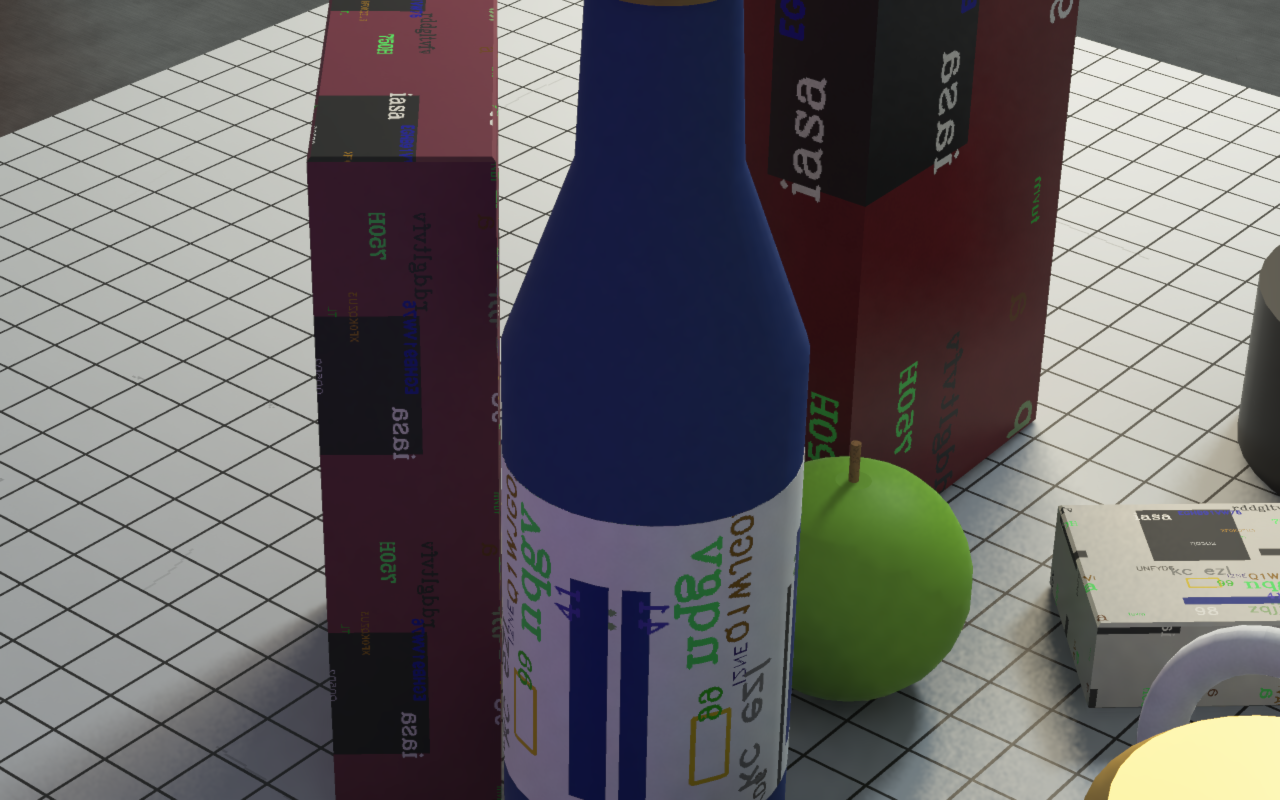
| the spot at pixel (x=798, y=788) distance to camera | 0.648 meters |
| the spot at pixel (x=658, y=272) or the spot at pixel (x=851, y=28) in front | the spot at pixel (x=658, y=272) |
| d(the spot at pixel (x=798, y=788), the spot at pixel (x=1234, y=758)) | 0.199 meters |
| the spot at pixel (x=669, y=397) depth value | 0.518 meters |
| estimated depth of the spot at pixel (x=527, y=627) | 0.557 meters |
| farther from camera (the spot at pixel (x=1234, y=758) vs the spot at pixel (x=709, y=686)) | the spot at pixel (x=709, y=686) |
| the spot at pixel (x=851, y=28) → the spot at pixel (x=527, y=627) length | 0.178 meters |
